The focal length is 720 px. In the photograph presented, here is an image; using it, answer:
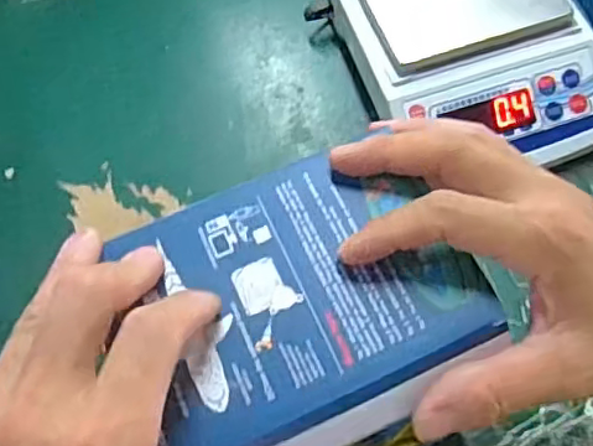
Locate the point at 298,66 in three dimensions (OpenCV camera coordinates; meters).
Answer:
(0.002, -0.135, 0.618)

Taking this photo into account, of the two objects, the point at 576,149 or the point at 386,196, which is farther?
the point at 576,149

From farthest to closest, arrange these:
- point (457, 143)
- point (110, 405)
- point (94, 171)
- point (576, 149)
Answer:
point (94, 171), point (576, 149), point (457, 143), point (110, 405)

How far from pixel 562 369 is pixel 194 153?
382 mm

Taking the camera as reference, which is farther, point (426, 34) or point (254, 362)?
point (426, 34)

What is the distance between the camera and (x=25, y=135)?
61.1 cm

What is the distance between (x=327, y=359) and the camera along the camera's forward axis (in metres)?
0.285

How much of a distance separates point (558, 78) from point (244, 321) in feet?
1.165

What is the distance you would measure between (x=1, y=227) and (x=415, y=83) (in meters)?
0.329

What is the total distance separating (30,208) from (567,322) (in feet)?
1.418

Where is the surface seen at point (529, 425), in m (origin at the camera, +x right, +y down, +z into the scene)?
(0.151, 0.131, 0.460)

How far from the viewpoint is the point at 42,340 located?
0.831 ft

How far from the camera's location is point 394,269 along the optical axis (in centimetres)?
30.0

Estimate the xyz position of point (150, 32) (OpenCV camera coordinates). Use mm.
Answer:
(-130, -171, 652)

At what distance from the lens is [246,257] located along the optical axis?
1.021 ft

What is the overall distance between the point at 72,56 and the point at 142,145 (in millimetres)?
122

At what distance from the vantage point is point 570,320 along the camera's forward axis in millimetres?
275

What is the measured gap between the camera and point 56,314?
255 mm

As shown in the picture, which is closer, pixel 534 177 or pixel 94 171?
pixel 534 177

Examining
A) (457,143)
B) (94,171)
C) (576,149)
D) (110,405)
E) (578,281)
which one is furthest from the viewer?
(94,171)

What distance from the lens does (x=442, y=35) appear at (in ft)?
1.743

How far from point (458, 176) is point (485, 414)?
9.6 centimetres

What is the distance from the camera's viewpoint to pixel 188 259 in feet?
1.026
